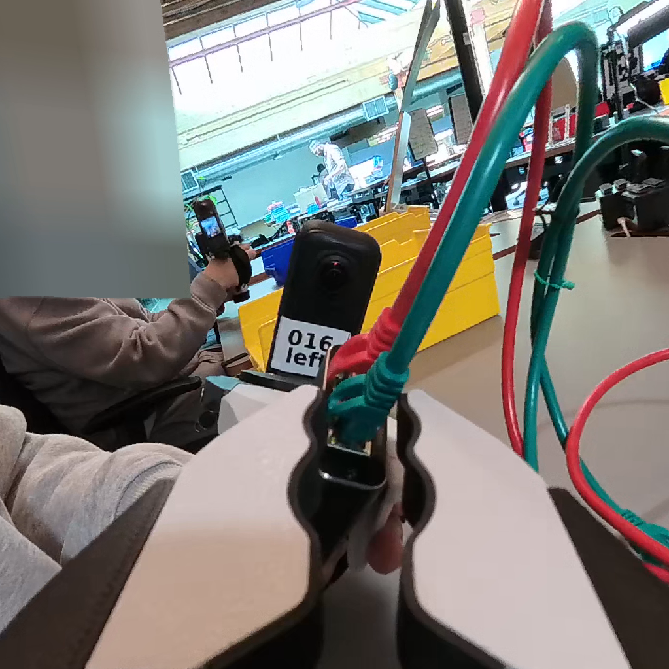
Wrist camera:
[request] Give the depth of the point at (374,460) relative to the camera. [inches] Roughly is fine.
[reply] 6 inches
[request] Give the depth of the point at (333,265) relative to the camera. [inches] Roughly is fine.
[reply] 11 inches
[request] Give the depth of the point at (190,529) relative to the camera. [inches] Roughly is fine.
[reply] 3 inches
